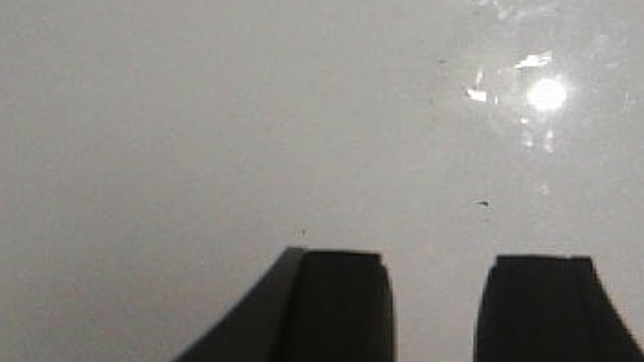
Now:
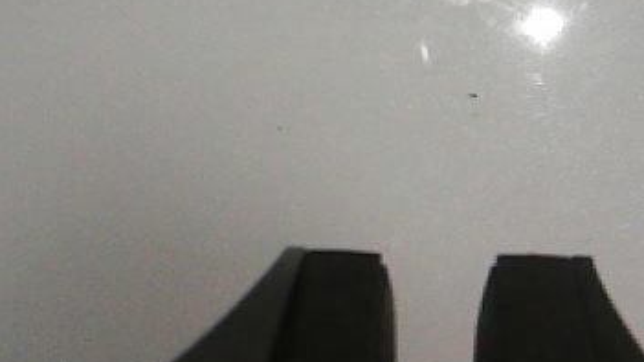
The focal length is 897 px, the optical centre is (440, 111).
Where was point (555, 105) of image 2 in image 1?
[561, 212]
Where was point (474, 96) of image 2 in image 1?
[486, 201]
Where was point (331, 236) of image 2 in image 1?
hidden
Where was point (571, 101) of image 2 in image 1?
[577, 208]
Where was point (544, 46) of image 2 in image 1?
[551, 155]
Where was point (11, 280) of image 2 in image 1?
out of view
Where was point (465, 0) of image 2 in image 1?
[478, 110]
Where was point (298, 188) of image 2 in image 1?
hidden
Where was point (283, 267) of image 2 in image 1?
on the gripper
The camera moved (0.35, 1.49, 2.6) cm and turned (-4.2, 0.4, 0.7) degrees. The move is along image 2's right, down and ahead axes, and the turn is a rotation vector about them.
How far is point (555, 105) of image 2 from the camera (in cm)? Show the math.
Match in image 1: (561, 212)
Lens distortion: small
With the camera's turn undone = (561, 212) rotated by (4.2, -0.4, -0.7) degrees = (555, 144)
Parallax in y = 144 - 105 = 39 px
Pixels from centre = 144 - 111 = 33 px
Depth = (focal length * move down - pixels from centre * move ahead) / parallax = (897 * 1.49 - 33 * 2.6) / 39 = (1336.53 - 85.8) / 39 = 1250.73 / 39 = 32.1 cm
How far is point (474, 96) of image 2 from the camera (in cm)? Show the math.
Match in image 1: (486, 201)
Lens distortion: small
With the camera's turn undone = (486, 201) rotated by (4.2, -0.4, -0.7) degrees = (480, 134)
Parallax in y = 134 - 96 = 38 px
Pixels from centre = 134 - 111 = 23 px
Depth = (focal length * move down - pixels from centre * move ahead) / parallax = (897 * 1.49 - 23 * 2.6) / 38 = (1336.53 - 59.8) / 38 = 1276.73 / 38 = 33.6 cm
